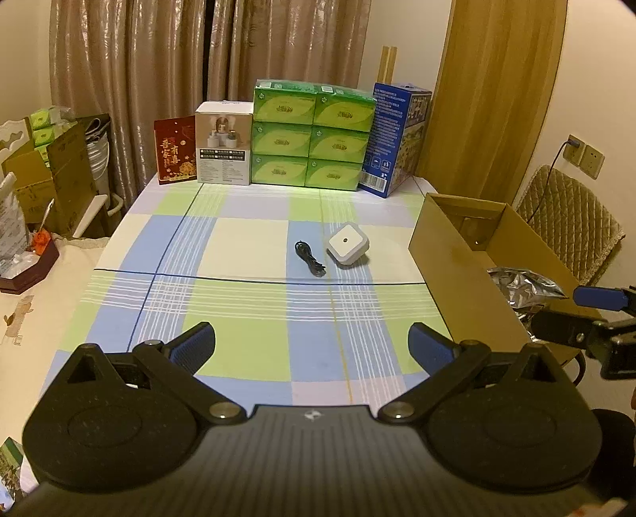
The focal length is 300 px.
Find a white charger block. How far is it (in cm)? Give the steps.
Location: (348, 245)
Edge pixels: (333, 257), (362, 231)
Apparent size = sqrt((362 - 333)^2 + (257 - 231)^2) = 39 px
Actual size: about 6.7 cm
Distance = focal length * actual size / apparent size = 300 * 6.7 / 39 = 51.5 cm
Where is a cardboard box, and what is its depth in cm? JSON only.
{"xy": [460, 238], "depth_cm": 39.0}
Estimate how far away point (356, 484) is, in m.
0.04
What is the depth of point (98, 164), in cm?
116.6
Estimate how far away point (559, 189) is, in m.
0.70
